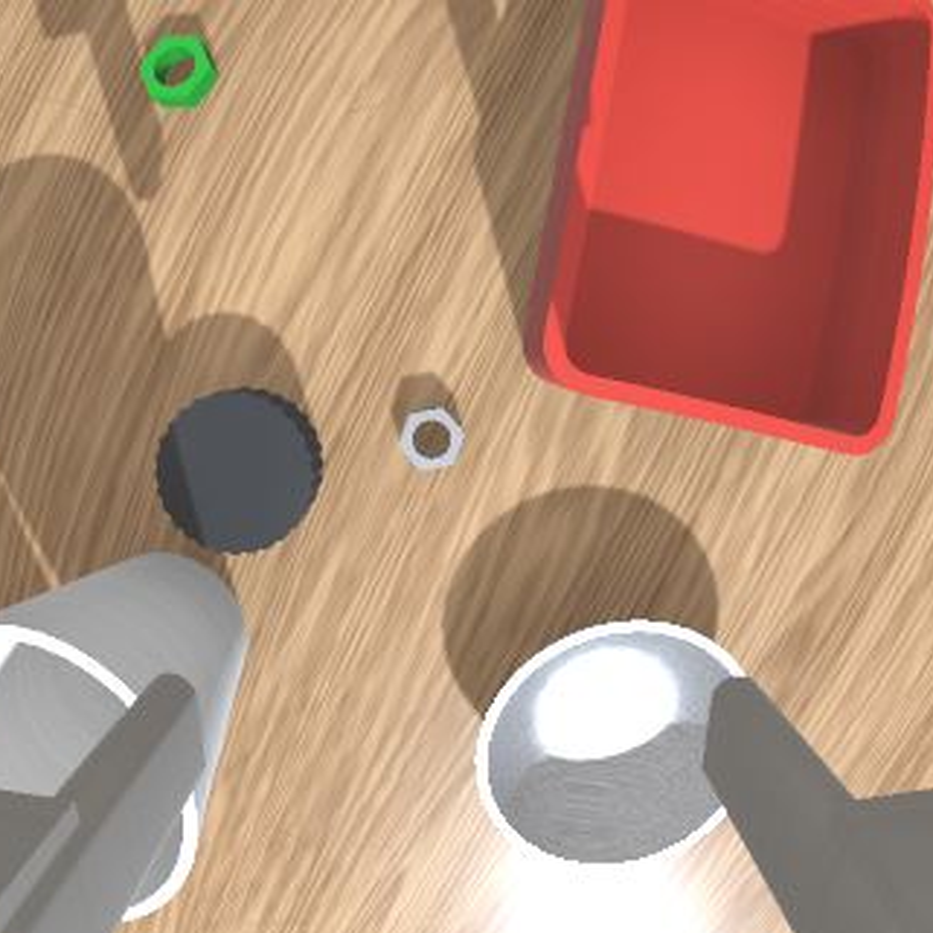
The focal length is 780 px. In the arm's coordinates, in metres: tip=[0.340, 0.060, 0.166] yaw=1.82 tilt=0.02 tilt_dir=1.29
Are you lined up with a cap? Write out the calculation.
Cap: pixel (239, 469)
Where the gripper would land: (447, 568)
Offset right in the image ≈ -0.056 m
Offset up in the image ≈ 0.033 m
Image right, in the arm's axes = (cos(yaw), sin(yaw)) = (cos(1.82), sin(1.82)) = (-0.247, 0.969)
Image up, in the arm's axes = (-sin(yaw), cos(yaw)) = (-0.969, -0.247)
Move = offset right · image right + offset up · image up = -0.056 · (-0.247, 0.969) + 0.033 · (-0.969, -0.247) = (-0.018, -0.062) m
New position = tip + move = (0.340, 0.060) + (-0.018, -0.062) = (0.322, -0.002) m
Distance to move = √((-0.018)² + (-0.062)²) = 0.065 m
Lined up (within 0.02 m)? 0.065 ≥ 0.02, so no
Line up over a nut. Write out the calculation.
Nut: pixel (431, 457)
Where the gripper would land: (447, 568)
Offset right in the image ≈ -0.005 m
Offset up in the image ≈ 0.034 m
Image right, in the arm's axes = (cos(yaw), sin(yaw)) = (cos(1.82), sin(1.82)) = (-0.247, 0.969)
Image up, in the arm's axes = (-sin(yaw), cos(yaw)) = (-0.969, -0.247)
Move = offset right · image right + offset up · image up = -0.005 · (-0.247, 0.969) + 0.034 · (-0.969, -0.247) = (-0.032, -0.013) m
New position = tip + move = (0.340, 0.060) + (-0.032, -0.013) = (0.308, 0.047) m
Distance to move = √((-0.032)² + (-0.013)²) = 0.035 m
Lined up before moving (within 0.02 m)? 0.035 ≥ 0.02, so no
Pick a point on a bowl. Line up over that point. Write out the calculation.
Bowl: pixel (606, 745)
Where the gripper would land: (447, 568)
Offset right in the image ≈ 0.051 m
Offset up in the image ≈ -0.058 m
Image right, in the arm's axes = (cos(yaw), sin(yaw)) = (cos(1.82), sin(1.82)) = (-0.247, 0.969)
Image up, in the arm's axes = (-sin(yaw), cos(yaw)) = (-0.969, -0.247)
Move = offset right · image right + offset up · image up = 0.051 · (-0.247, 0.969) + (-0.058) · (-0.969, -0.247) = (0.044, 0.064) m
New position = tip + move = (0.340, 0.060) + (0.044, 0.064) = (0.384, 0.124) m
Distance to move = √(0.044² + 0.064²) = 0.078 m
Lined up before moving (within 0.02 m)? 0.078 ≥ 0.02, so no
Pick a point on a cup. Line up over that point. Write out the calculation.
Cup: pixel (59, 707)
Where the gripper would land: (447, 568)
Offset right in the image ≈ -0.112 m
Offset up in the image ≈ -0.033 m
Image right, in the arm's axes = (cos(yaw), sin(yaw)) = (cos(1.82), sin(1.82)) = (-0.247, 0.969)
Image up, in the arm's axes = (-sin(yaw), cos(yaw)) = (-0.969, -0.247)
Move = offset right · image right + offset up · image up = -0.112 · (-0.247, 0.969) + (-0.033) · (-0.969, -0.247) = (0.060, -0.100) m
New position = tip + move = (0.340, 0.060) + (0.060, -0.100) = (0.400, -0.040) m
Distance to move = √(0.060² + (-0.100)²) = 0.117 m
Lined up before moving (within 0.02 m)? 0.117 ≥ 0.02, so no
